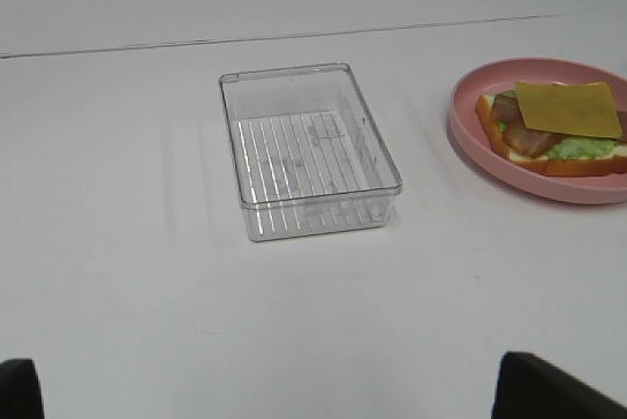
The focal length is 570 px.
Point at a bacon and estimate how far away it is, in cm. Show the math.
Pixel: (531, 143)
Opposite edges: (505, 130), (550, 147)
Apparent size = √((550 − 505)² + (147 − 130)²) = 48 px
True size ≈ 4.2 cm
Distance from the camera = focal length × true size ÷ apparent size = 570 × 4.2 ÷ 48 = 49.9 cm
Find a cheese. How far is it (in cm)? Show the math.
Pixel: (581, 110)
Opposite edges: (521, 110), (616, 110)
Apparent size = 616 − 521 = 95 px
True size ≈ 9.0 cm
Distance from the camera = focal length × true size ÷ apparent size = 570 × 9.0 ÷ 95 = 54.0 cm
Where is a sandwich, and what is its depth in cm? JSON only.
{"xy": [552, 129], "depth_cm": 52.0}
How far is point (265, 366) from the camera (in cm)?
40.1
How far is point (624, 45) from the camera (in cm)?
68.4
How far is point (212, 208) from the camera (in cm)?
50.7
